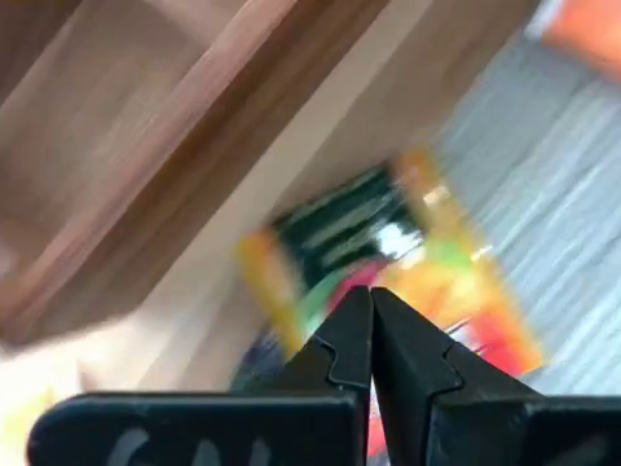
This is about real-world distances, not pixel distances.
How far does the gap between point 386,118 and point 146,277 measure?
8.8 centimetres

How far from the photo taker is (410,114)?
128mm

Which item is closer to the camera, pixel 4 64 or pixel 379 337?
pixel 379 337

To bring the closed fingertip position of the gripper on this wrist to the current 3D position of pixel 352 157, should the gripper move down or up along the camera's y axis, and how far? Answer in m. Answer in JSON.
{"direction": "up", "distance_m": 0.044}

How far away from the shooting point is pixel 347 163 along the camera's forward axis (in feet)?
0.430

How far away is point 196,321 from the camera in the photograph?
137 mm

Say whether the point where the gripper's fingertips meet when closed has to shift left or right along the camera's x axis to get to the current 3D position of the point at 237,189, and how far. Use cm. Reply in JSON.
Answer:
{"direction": "left", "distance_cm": 4.1}

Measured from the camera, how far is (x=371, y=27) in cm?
13.0

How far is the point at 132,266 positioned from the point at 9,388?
0.243ft

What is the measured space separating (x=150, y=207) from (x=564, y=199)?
0.116 meters

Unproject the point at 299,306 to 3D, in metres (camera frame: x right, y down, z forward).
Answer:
(-0.003, 0.023, 0.129)

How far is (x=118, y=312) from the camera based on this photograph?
0.129 m

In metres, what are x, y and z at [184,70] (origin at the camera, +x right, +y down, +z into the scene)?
(-0.040, -0.052, 0.136)

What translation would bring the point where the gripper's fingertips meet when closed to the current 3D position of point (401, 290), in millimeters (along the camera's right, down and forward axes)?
(10, -3, 17)

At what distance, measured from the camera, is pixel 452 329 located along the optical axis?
0.123 meters

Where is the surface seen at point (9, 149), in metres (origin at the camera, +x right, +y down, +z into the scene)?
(-0.095, -0.026, 0.138)

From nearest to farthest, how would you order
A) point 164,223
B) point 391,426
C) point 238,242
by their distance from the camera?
point 391,426 < point 164,223 < point 238,242

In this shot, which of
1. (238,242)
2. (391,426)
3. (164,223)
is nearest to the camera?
(391,426)

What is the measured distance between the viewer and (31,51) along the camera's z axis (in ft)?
0.430

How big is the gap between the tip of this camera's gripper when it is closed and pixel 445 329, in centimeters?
2.9

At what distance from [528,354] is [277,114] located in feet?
0.339

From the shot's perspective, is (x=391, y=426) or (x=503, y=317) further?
(x=503, y=317)

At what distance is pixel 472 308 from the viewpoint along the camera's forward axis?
0.402ft

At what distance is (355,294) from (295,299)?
0.034 m

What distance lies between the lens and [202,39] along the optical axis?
0.444 ft

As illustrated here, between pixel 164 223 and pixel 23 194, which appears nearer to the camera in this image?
pixel 164 223

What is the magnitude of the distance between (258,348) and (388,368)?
0.064m
